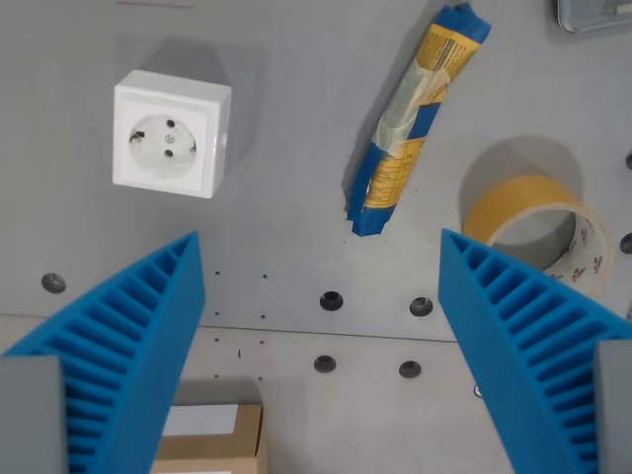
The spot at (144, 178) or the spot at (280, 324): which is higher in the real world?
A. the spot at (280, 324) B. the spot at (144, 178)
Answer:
B.
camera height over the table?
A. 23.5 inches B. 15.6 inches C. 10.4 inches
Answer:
B.
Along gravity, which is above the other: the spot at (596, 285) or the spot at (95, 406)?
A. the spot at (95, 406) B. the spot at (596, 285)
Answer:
A.
